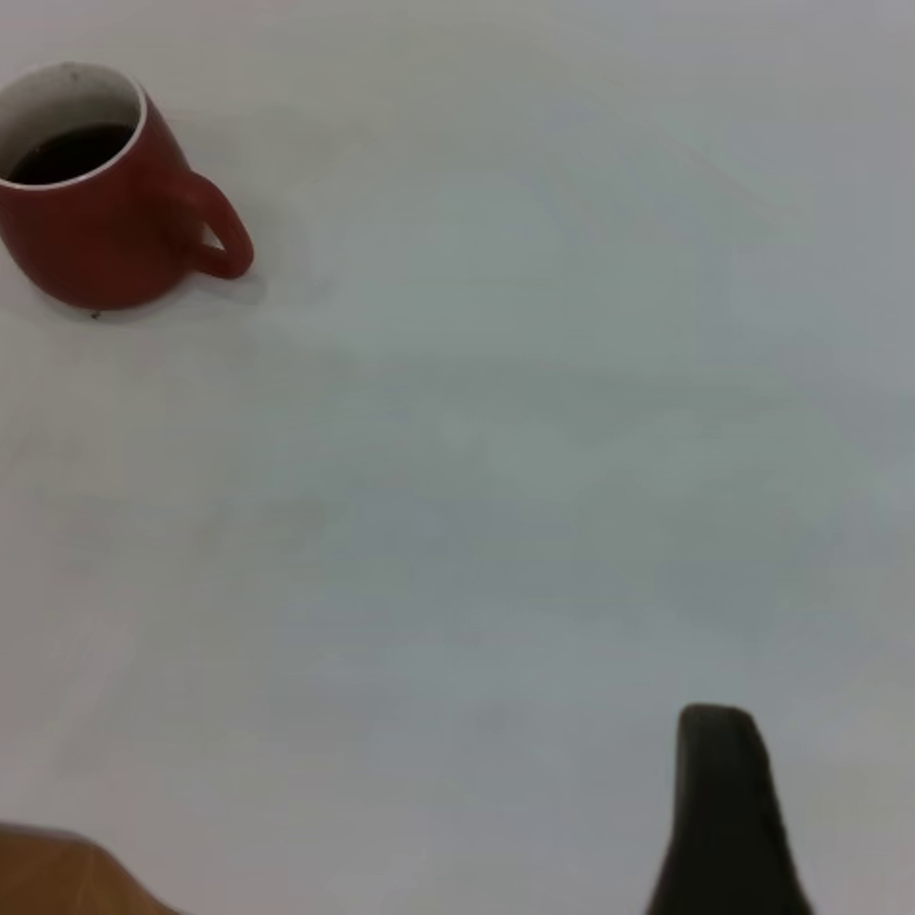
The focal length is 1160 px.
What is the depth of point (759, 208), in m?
0.600
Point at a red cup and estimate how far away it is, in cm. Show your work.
Pixel: (105, 239)
Endpoints: (15, 262), (174, 140)
Span in the image = sqrt((174 - 15)^2 + (262 - 140)^2) = 200 px
Real span: about 9.7 cm
Distance from the camera = focal length * real span / span in the image = 1160 * 9.7 / 200 = 56.3 cm
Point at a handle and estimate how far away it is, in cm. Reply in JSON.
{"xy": [182, 189], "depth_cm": 53.2}
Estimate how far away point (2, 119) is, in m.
0.540
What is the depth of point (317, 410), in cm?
54.5
